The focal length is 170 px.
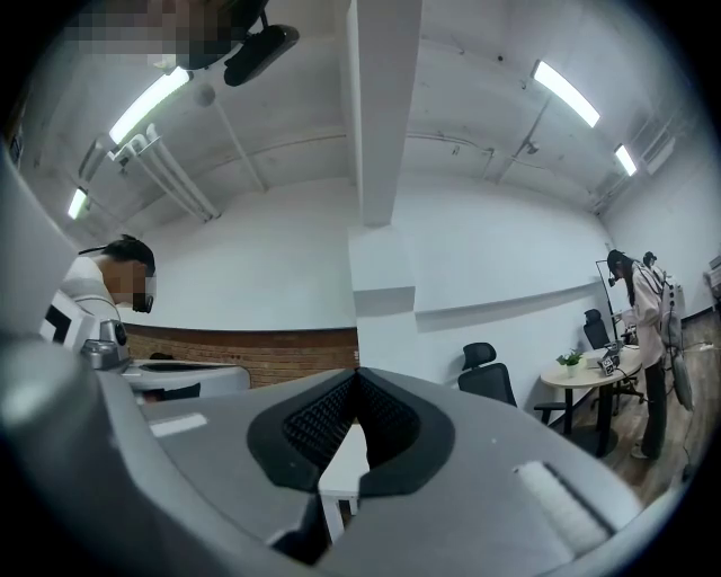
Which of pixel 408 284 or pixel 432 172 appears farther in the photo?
pixel 432 172

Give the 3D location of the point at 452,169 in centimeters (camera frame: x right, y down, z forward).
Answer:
(112.3, -139.4, 168.0)

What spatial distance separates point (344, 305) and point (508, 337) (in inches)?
58.65

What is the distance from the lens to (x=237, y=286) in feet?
4.353

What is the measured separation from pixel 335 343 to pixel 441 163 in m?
2.209

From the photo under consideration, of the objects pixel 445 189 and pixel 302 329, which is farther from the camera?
pixel 445 189

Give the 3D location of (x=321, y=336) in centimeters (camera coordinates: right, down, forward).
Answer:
(-29.9, 40.9, 130.1)

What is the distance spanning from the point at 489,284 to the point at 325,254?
4.661 feet

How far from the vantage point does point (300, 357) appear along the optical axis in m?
1.247

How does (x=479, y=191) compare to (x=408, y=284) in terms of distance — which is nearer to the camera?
(x=408, y=284)

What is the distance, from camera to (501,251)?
134.6 cm

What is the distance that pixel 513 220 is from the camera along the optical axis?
1.492m

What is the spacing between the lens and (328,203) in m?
1.620

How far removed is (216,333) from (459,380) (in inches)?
81.40

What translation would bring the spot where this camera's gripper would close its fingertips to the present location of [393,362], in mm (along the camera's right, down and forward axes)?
(232, 455, 941)

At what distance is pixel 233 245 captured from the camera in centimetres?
149.0

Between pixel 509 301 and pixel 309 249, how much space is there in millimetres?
1841

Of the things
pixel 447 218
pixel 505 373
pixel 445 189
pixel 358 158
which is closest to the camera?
pixel 358 158

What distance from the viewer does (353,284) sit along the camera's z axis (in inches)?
42.25

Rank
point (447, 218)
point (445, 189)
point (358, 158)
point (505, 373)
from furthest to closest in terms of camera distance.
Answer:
point (445, 189)
point (447, 218)
point (505, 373)
point (358, 158)

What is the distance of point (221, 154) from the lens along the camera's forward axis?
1.245 metres

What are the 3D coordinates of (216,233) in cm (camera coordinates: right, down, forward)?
(-162.1, -58.0, 156.3)

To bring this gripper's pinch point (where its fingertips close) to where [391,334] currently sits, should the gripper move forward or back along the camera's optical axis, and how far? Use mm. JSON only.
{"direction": "forward", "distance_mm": 1003}

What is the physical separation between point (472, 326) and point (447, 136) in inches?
74.76

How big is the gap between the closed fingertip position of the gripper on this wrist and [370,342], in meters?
1.048

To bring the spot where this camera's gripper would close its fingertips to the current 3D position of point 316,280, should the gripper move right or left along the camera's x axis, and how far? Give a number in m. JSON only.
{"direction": "left", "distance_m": 0.337}

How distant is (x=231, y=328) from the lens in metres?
1.203
